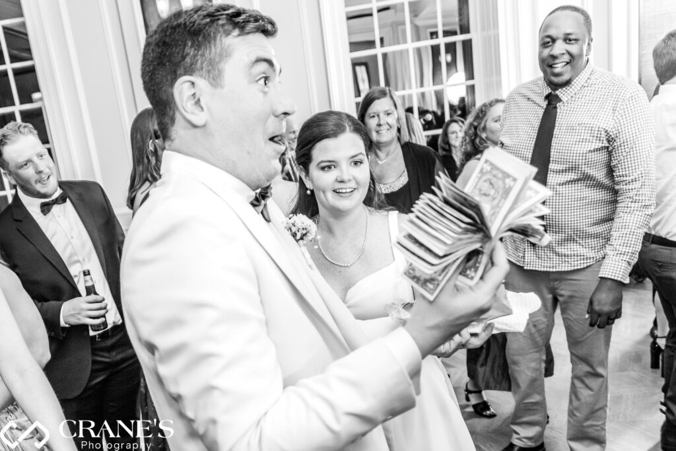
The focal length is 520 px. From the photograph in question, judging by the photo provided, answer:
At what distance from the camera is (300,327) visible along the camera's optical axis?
102cm

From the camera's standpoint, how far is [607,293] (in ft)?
7.90

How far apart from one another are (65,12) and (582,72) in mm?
5047

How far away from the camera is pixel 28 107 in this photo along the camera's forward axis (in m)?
5.85

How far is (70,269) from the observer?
280cm

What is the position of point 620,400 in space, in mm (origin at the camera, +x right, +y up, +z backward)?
(1827, -1130, -3334)

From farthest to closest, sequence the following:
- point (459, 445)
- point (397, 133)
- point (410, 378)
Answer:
1. point (397, 133)
2. point (459, 445)
3. point (410, 378)

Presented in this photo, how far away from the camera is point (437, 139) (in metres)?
6.13

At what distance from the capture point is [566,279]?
2684mm

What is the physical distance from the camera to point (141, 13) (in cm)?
536

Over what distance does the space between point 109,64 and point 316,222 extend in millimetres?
4084

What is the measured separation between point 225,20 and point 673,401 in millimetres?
2895

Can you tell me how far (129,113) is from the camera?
552cm

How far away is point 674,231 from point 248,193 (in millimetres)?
2440

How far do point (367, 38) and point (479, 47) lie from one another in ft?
4.12

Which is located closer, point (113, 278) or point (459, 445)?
point (459, 445)

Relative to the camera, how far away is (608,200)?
8.59 feet

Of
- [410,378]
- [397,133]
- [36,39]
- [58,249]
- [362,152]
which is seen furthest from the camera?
[36,39]

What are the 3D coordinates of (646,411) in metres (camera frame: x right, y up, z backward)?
(1.91, -1.15, -3.20)

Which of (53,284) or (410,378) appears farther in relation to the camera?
(53,284)

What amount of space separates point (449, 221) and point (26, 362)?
3.68 ft

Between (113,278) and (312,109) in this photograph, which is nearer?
(113,278)

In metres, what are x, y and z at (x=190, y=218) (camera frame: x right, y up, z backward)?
(-0.26, 0.01, -0.90)
